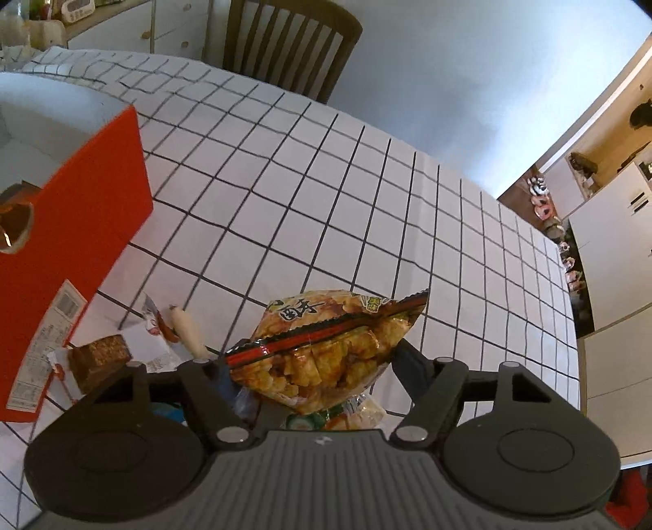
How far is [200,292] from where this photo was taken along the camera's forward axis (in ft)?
0.691

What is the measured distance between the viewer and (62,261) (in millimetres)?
131

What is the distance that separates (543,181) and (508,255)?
96.85 inches

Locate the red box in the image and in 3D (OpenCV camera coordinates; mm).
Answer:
(82,228), at (-144, -26, 140)

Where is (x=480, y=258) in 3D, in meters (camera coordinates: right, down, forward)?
(0.183, -0.015, 0.322)

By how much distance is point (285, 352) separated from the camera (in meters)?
0.120

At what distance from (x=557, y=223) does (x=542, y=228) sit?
5.44 inches

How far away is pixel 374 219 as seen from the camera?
29.3 cm

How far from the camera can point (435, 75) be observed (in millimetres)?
763

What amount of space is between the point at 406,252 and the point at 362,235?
0.155 ft

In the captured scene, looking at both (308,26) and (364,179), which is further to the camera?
(308,26)

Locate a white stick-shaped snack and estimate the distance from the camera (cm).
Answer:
(188, 330), 18.5 cm

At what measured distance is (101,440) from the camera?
48mm

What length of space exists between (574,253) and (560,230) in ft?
0.704

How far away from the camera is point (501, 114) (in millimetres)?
792

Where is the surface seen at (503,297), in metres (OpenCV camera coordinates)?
(0.211, 0.030, 0.310)

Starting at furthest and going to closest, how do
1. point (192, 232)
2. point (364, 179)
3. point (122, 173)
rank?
point (364, 179) > point (192, 232) > point (122, 173)

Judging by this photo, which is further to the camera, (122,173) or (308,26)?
(308,26)

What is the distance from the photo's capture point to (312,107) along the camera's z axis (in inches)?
13.68
